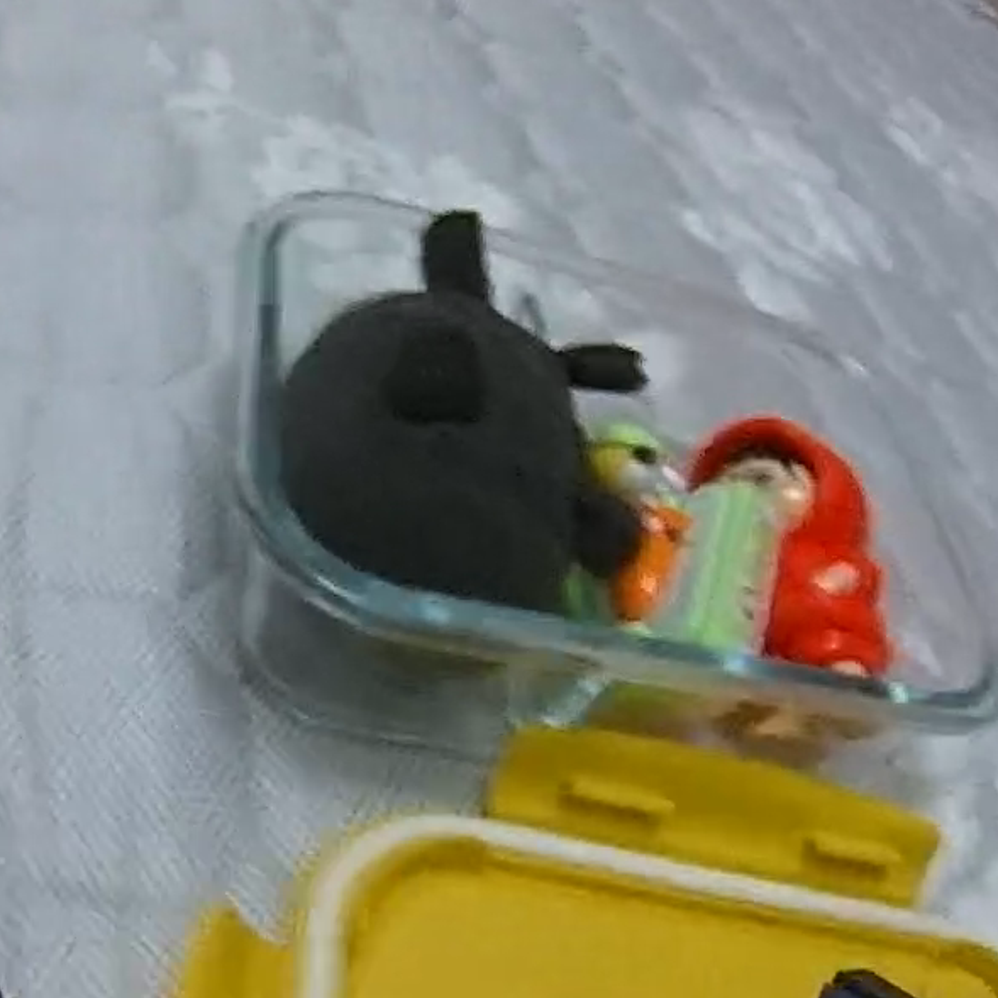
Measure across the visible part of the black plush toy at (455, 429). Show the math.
True span ≈ 8.2 cm
Edge pixels: (331, 322), (617, 569)
Apparent span = √((617 - 331)² + (569 - 322)²) = 378 px
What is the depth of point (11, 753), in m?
0.24
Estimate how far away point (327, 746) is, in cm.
27.1
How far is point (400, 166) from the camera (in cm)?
43.8
